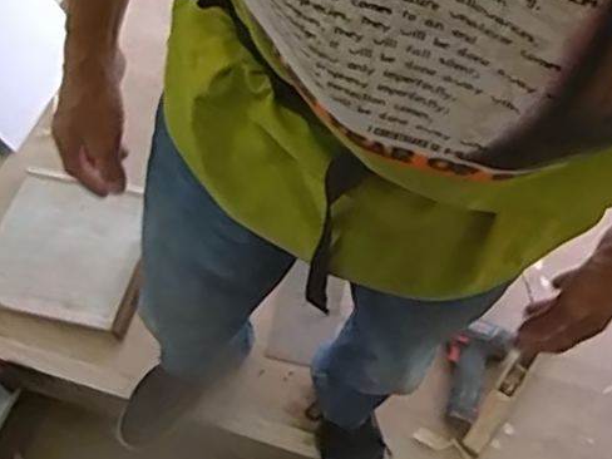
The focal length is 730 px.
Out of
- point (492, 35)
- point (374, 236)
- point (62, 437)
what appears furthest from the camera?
point (62, 437)

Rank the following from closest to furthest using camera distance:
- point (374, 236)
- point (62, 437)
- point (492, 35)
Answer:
point (492, 35) → point (374, 236) → point (62, 437)

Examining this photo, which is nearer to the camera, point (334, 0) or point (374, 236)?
point (334, 0)

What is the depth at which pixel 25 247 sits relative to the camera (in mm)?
1439

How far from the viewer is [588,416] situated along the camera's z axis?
129.8 centimetres

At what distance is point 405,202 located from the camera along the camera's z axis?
0.436m

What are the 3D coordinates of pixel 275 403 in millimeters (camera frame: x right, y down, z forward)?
(-51, 300, 1334)

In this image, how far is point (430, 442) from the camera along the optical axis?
1.277 meters

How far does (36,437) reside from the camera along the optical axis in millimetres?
1560

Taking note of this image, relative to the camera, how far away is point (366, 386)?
0.922 metres

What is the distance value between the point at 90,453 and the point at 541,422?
890mm

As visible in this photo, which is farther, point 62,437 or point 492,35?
point 62,437

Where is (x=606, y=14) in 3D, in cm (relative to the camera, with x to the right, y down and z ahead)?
(9.7, -6.9, 22.5)

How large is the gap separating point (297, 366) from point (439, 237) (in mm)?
916

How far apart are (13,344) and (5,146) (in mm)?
457

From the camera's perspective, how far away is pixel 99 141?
0.590m

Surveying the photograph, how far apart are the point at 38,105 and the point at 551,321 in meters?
1.311

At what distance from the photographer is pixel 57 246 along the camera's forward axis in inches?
56.39

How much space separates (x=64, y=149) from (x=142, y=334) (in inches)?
29.72

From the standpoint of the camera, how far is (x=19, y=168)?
5.043ft

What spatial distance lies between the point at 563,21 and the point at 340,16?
0.084 metres

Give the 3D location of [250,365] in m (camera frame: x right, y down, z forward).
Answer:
(-0.095, 0.233, 1.325)
